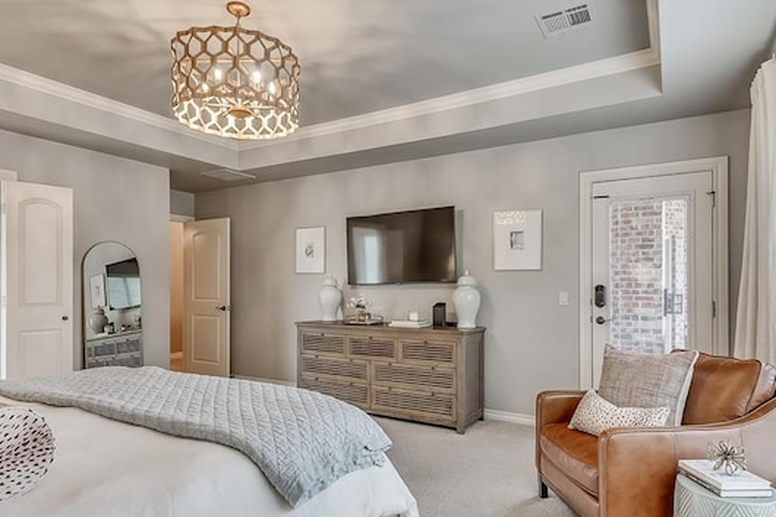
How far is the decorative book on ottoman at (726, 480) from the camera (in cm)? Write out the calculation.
Edges: (677, 467), (772, 494)
Real size ≈ 35.8 cm
Size in pixels = sqrt((772 - 677)^2 + (494 - 467)^2) = 99 px
Focal length ≈ 500 px
Distance from the camera = focal length * real size / size in pixels = 500 * 35.8 / 99 = 180.8 cm
